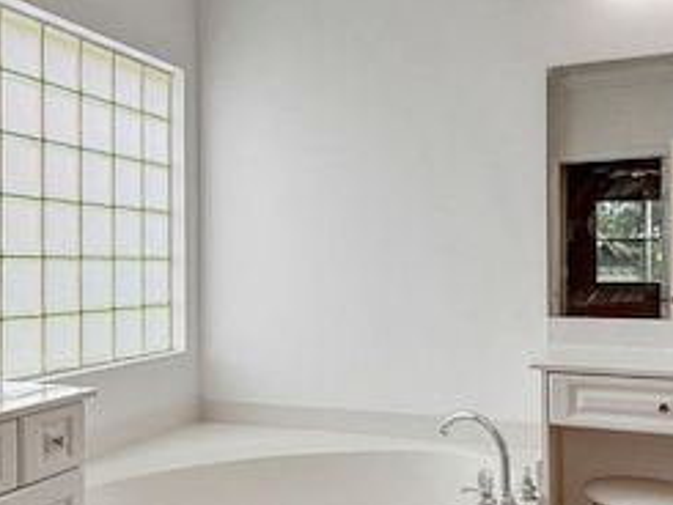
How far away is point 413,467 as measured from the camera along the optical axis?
3049 millimetres

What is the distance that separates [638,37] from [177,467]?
2.21m

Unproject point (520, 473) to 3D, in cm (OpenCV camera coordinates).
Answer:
(59, 73, 280)

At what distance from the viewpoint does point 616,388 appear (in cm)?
255

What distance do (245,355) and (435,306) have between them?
86 cm

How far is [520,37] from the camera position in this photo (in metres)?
3.09

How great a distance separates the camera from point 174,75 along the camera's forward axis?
136 inches

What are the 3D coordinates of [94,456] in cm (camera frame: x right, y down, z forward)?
(-88, 74, 290)

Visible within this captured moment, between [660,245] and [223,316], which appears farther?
[223,316]

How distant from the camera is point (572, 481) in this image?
3120mm

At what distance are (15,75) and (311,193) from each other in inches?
49.4

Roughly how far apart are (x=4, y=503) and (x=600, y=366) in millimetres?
1736

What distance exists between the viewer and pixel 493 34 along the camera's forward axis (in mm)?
3126

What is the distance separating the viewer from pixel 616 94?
2994 millimetres

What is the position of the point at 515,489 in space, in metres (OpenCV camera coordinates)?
(0.55, 0.74, 2.66)

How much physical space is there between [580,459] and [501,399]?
0.34 m

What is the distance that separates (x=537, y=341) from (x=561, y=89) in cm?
92

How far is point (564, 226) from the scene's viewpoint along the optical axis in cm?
303

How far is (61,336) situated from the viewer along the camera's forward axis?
2.93m
